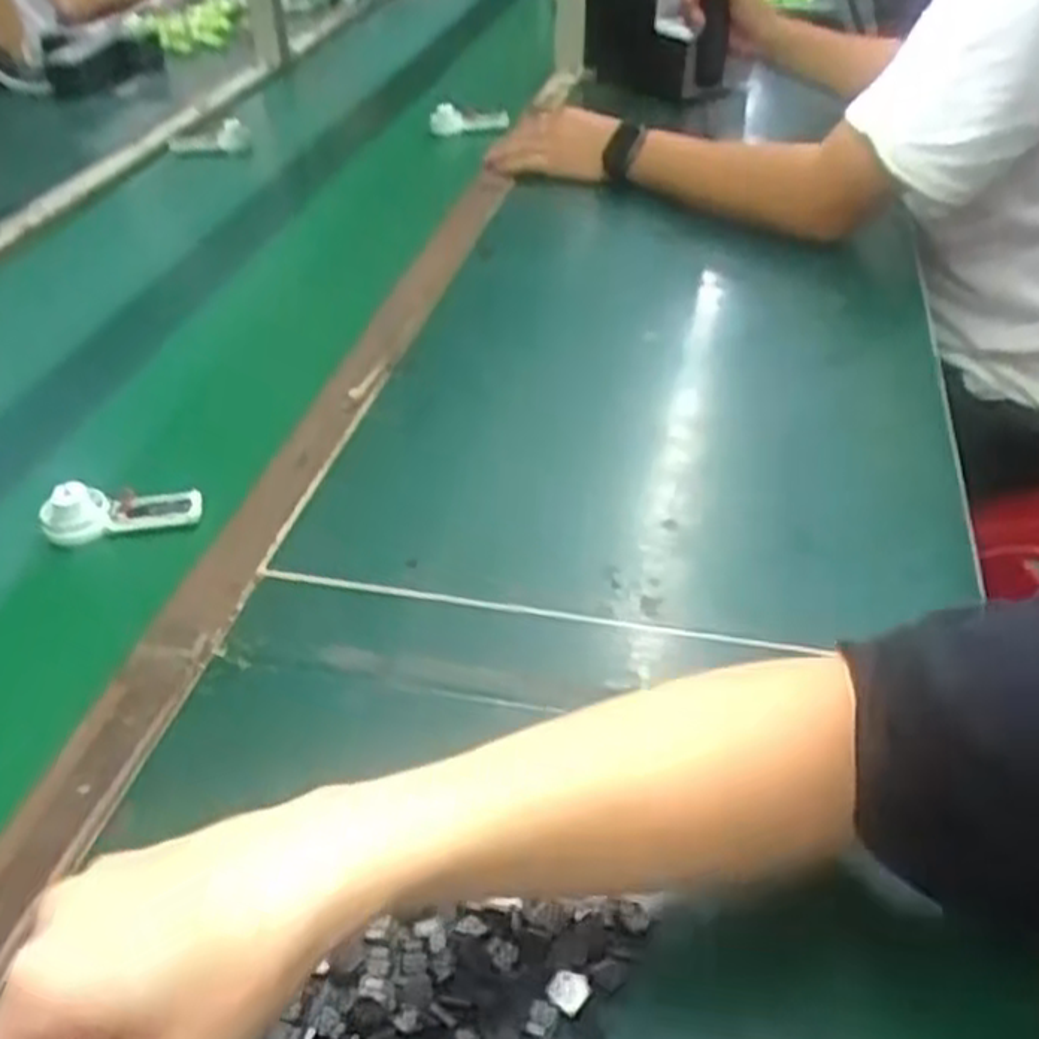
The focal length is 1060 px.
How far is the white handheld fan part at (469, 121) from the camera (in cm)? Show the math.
Endpoints: (429, 119), (509, 119)
Physical span ≈ 9.0 cm
Span in the image = 509 - 429 = 80 px
Distance = focal length × physical span / span in the image = 1060 × 9.0 / 80 = 119.2 cm
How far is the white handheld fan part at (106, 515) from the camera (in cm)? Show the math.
Endpoints: (38, 513), (202, 513)
Physical span ≈ 10.0 cm
Span in the image = 202 - 38 = 164 px
Distance = focal length × physical span / span in the image = 1060 × 10.0 / 164 = 64.6 cm
